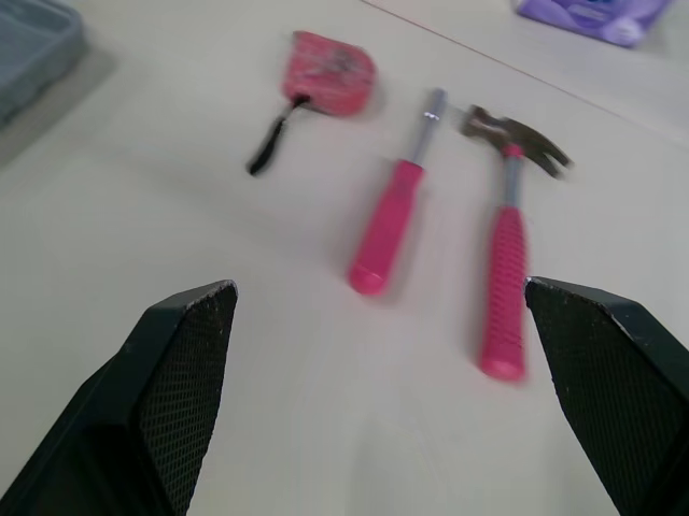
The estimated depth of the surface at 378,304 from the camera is 0.21 m.
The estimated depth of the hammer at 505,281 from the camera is 0.22 m.
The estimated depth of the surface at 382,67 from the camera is 0.30 m.
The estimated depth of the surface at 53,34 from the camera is 0.24 m.
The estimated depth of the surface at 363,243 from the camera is 0.21 m.
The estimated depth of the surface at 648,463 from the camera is 0.06 m.
